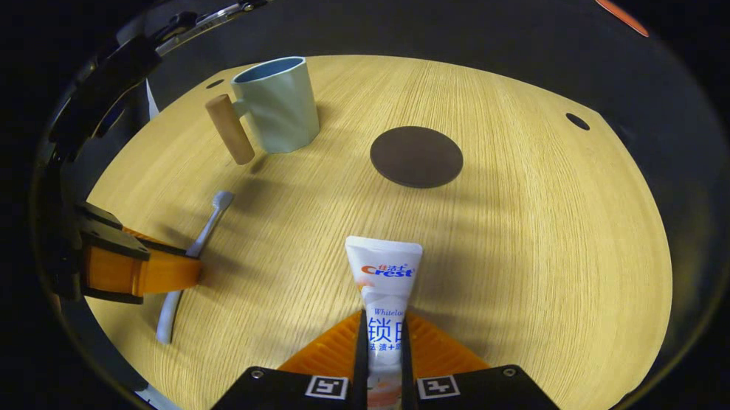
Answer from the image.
Could you estimate how far the spot at x=515, y=305 is from the camera?
(a) 1 cm
(b) 12 cm
(c) 6 cm
(d) 3 cm
b

Could you estimate how far the spot at x=359, y=301 is from the camera?
(a) 7 cm
(b) 14 cm
b

Could you estimate how far the spot at x=415, y=162 is from the camera?
(a) 20 cm
(b) 10 cm
a

Could you estimate how far the spot at x=288, y=202 is from the camera?
(a) 34 cm
(b) 118 cm
(c) 63 cm
(d) 18 cm
d

